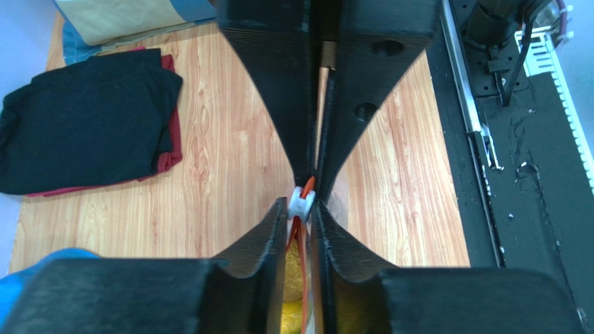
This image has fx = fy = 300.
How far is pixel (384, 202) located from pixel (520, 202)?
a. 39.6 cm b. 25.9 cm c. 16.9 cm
c
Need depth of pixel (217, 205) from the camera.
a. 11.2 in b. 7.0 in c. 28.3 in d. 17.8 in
d
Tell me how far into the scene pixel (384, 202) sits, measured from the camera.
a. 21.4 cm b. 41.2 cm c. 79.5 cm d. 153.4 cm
b
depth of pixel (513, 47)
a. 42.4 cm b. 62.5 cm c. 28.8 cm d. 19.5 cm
a
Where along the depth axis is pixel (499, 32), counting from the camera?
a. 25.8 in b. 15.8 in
b
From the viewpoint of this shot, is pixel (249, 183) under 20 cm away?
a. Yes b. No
b
